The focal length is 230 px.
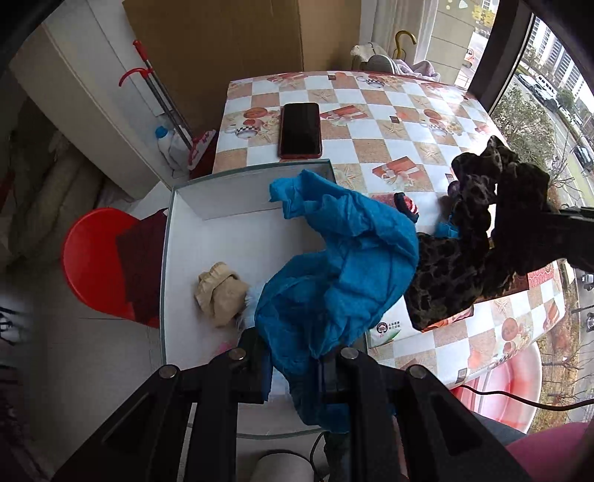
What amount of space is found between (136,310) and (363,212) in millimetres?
721

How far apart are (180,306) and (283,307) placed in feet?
0.70

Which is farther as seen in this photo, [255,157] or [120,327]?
[120,327]

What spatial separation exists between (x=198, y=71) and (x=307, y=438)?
1459 millimetres

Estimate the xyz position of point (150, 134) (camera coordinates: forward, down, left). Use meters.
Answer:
(0.839, -0.577, 0.682)

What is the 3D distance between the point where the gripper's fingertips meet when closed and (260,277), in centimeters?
18.2

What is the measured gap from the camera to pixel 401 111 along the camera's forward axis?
403mm

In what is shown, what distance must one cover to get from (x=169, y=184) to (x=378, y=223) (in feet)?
4.06

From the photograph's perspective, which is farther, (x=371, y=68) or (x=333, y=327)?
(x=371, y=68)

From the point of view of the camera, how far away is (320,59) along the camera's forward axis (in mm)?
596

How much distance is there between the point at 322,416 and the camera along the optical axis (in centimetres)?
8.7

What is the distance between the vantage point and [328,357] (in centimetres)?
7.6

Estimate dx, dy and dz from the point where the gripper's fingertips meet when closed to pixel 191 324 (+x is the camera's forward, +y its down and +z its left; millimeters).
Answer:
(132, 57, 129)

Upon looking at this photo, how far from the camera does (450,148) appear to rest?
0.36 m

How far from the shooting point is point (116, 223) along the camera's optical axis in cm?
53.0

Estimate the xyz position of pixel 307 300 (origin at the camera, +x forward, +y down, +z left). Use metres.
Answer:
(0.077, 0.016, -0.006)

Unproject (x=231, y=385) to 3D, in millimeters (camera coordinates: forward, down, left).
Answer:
(64, 44, 20)

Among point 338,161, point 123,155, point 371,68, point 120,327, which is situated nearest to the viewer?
point 338,161

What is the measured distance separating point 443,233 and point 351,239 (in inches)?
10.62

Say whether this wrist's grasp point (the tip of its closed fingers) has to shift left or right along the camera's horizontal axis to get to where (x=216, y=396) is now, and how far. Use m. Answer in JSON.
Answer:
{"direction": "left", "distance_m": 0.022}

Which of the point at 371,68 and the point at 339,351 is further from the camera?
the point at 371,68

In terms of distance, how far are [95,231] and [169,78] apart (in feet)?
2.18

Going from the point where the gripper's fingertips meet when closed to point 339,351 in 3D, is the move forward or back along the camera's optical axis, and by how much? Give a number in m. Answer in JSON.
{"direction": "back", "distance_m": 0.054}

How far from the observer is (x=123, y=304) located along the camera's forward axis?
550 mm

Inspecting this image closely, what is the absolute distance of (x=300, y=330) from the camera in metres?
0.08

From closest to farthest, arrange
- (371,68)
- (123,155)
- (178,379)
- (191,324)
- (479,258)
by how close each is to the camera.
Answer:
(178,379) < (479,258) < (191,324) < (371,68) < (123,155)

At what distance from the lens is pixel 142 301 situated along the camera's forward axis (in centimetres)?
56.4
